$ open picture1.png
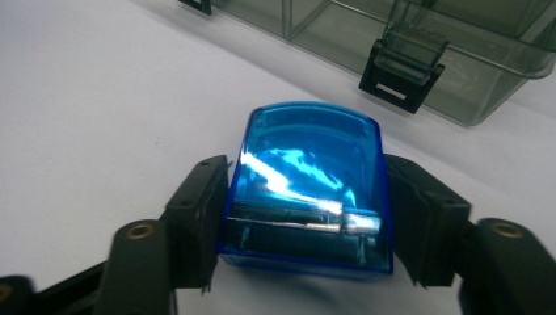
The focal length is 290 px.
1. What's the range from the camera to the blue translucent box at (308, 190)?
The range from the camera to the blue translucent box at (308, 190) is 79 millimetres.
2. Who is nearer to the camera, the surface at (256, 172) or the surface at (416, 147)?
The surface at (256, 172) and the surface at (416, 147) differ in depth, and the closer of them is the surface at (256, 172).
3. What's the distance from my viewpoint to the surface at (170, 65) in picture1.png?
The surface at (170, 65) in picture1.png sits 143 millimetres from the camera.
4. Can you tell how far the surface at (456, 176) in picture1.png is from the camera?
The distance from the camera to the surface at (456, 176) in picture1.png is 112 millimetres.
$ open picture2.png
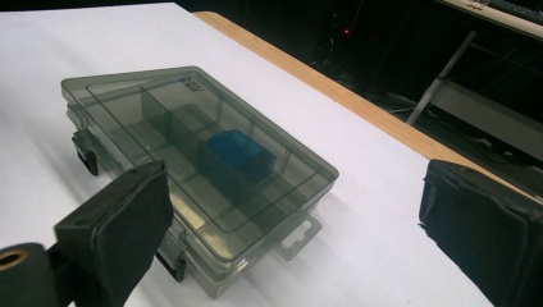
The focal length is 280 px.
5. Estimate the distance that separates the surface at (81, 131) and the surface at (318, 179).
In the real scene, the surface at (81, 131) and the surface at (318, 179) are separated by 191 millimetres, point to point.
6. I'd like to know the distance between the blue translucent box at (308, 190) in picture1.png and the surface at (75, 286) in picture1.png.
The estimated distance from the surface at (75, 286) in picture1.png to the blue translucent box at (308, 190) in picture1.png is 59 millimetres.
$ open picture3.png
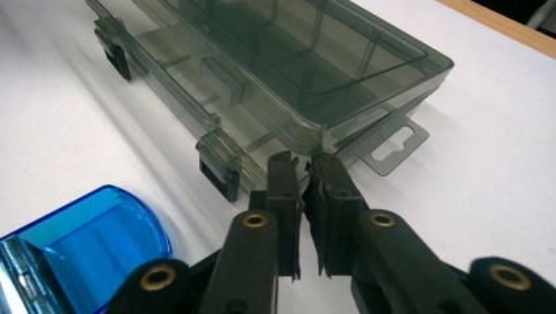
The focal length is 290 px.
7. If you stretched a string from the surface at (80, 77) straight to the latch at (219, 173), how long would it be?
The distance of the surface at (80, 77) from the latch at (219, 173) is about 140 millimetres.
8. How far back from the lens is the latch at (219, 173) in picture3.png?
Judging by eye, the latch at (219, 173) in picture3.png is 130 millimetres from the camera.
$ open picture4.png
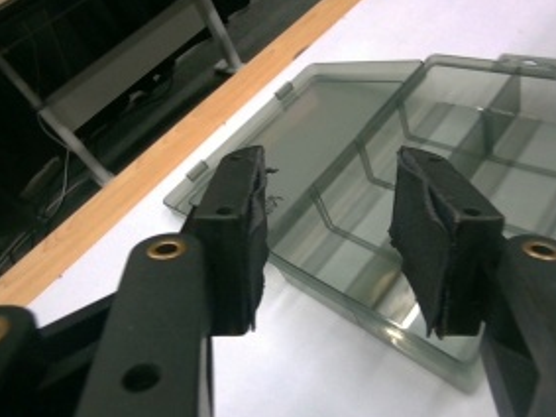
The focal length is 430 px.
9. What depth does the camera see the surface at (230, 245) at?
The depth of the surface at (230, 245) is 83 millimetres.
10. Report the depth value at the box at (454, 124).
From where the picture was taken, the box at (454, 124) is about 308 millimetres away.
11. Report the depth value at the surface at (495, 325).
The photo places the surface at (495, 325) at a depth of 76 millimetres.
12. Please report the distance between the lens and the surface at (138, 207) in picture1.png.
The surface at (138, 207) in picture1.png has a depth from the camera of 108 millimetres.
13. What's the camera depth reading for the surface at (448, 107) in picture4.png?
From where the picture was taken, the surface at (448, 107) in picture4.png is about 322 millimetres away.
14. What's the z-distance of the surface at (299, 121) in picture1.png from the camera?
The camera is separated from the surface at (299, 121) in picture1.png by 90 millimetres.
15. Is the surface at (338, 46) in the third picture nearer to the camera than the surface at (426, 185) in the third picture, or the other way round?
From the camera's viewpoint, the closer of the surface at (426, 185) in the third picture and the surface at (338, 46) in the third picture is the surface at (426, 185) in the third picture.
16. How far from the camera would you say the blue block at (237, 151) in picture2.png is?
The blue block at (237, 151) in picture2.png sits 272 millimetres from the camera.
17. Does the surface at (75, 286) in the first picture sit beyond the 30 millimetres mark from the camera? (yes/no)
Yes.
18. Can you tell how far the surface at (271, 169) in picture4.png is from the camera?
Looking through the camera, the surface at (271, 169) in picture4.png is about 350 millimetres away.
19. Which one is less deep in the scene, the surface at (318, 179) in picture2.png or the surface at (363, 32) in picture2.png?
Of the surface at (318, 179) in picture2.png and the surface at (363, 32) in picture2.png, the shallower in depth is the surface at (318, 179) in picture2.png.
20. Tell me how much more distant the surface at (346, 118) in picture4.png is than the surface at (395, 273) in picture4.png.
Along the optical axis, the surface at (346, 118) in picture4.png is offset behind the surface at (395, 273) in picture4.png by 120 millimetres.
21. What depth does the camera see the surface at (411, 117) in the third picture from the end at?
The camera is separated from the surface at (411, 117) in the third picture from the end by 1592 millimetres.
